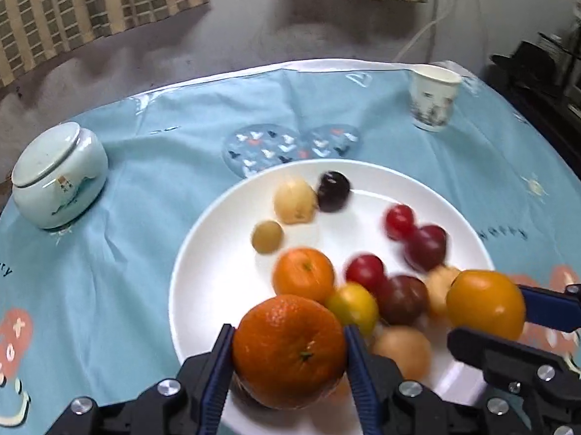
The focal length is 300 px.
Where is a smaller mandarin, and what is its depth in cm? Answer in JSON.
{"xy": [306, 273], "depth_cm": 20.5}
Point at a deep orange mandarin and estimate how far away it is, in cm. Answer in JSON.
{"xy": [288, 350], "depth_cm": 9.8}
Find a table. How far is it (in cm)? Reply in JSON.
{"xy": [101, 236], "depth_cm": 27.8}
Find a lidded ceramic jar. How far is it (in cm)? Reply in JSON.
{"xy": [58, 183], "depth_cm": 25.0}
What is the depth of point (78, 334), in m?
0.22
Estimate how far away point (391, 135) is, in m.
0.35
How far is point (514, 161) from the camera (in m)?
0.32
